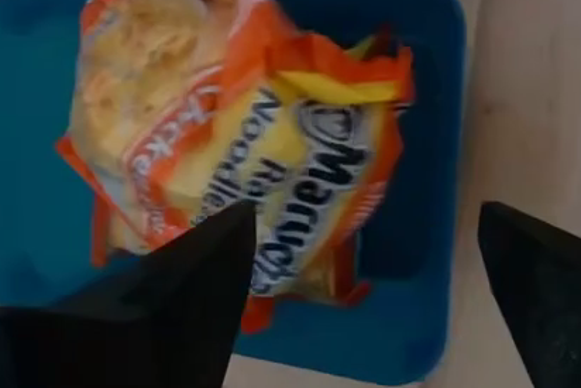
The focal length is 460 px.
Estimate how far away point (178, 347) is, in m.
0.06
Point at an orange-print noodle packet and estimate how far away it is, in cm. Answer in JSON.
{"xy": [226, 130], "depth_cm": 12.0}
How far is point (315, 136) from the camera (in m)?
0.12
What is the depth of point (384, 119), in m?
0.12
